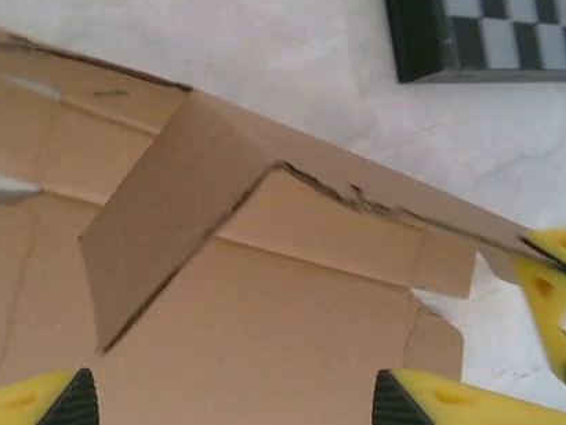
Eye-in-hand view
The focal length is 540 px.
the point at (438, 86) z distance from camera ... 45.3 cm.
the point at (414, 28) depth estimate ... 41.0 cm.
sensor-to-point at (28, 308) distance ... 25.4 cm.
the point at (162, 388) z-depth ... 29.1 cm.
